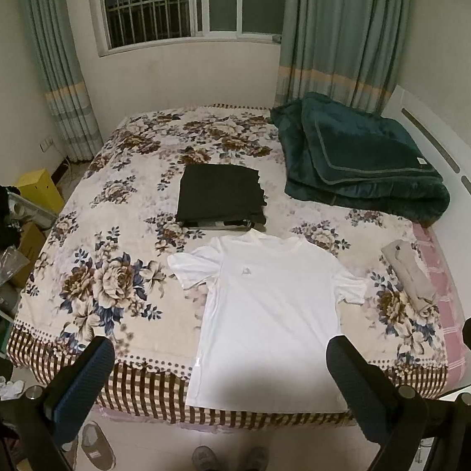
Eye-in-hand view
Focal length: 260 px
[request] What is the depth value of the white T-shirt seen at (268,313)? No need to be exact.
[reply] 746mm
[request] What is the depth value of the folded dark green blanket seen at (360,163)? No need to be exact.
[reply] 847mm
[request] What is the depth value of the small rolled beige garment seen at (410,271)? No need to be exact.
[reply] 808mm
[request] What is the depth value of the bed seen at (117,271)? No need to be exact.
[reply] 840mm
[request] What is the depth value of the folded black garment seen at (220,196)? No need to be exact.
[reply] 869mm
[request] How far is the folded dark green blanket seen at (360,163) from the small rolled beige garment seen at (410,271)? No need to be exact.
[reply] 476mm
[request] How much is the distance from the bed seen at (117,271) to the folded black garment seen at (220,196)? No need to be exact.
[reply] 445mm
